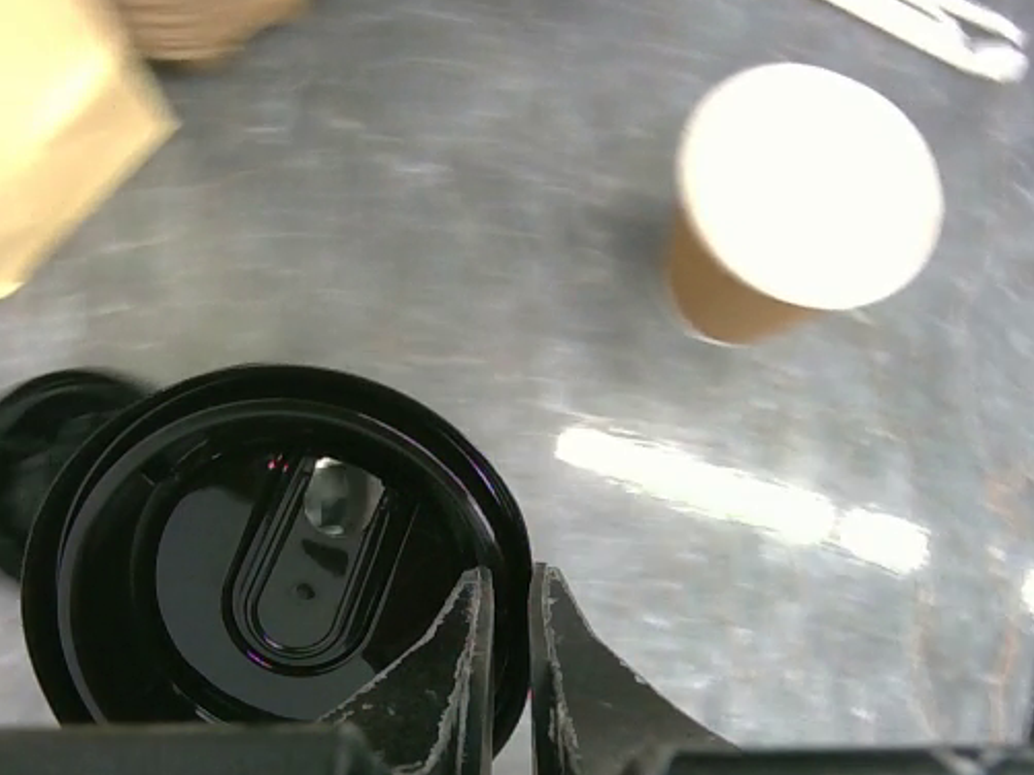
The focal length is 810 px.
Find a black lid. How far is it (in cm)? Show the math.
Location: (266, 530)
Endpoints: (32, 534), (530, 565)
Apparent size = sqrt((530 - 32)^2 + (565 - 534)^2) = 499 px
True size: about 8.6 cm
Depth = focal length * true size / apparent size = 810 * 8.6 / 499 = 14.0 cm
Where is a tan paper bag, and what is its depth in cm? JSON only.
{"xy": [5, 104], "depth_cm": 27.0}
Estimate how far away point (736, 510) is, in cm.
35.7
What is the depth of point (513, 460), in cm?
35.0
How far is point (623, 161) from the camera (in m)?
0.374
